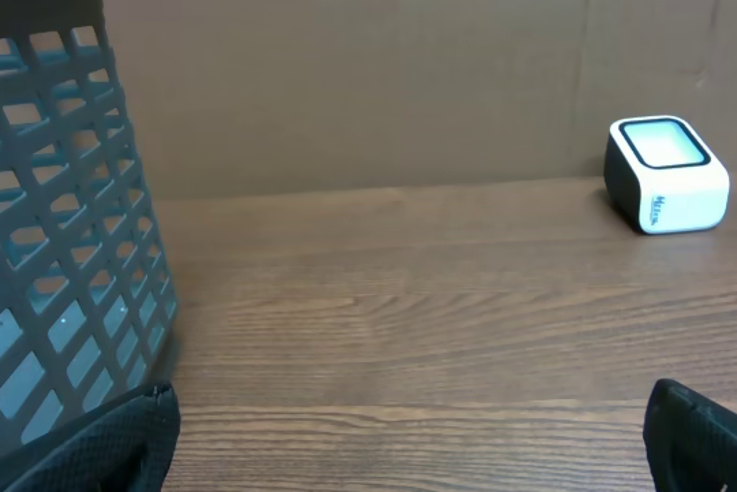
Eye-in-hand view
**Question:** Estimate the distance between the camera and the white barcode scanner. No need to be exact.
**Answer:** 0.44 m.

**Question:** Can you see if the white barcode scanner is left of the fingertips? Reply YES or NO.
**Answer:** NO.

